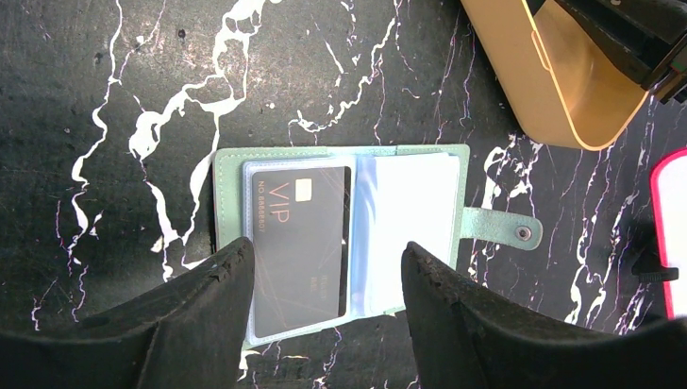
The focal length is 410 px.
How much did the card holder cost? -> The photo doesn't show its price, so I can't tell.
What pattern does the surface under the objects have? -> It has a marble pattern, with white veins running across black.
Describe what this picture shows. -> An open, pale green card holder with a dark card inside lies on a black surface with white marbling, with two dark gripper fingers in front and a tan container at the upper right.
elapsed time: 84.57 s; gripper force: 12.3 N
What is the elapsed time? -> The elapsed time is 84.57 s.
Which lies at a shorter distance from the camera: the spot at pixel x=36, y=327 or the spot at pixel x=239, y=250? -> The spot at pixel x=239, y=250
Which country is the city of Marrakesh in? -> Morocco
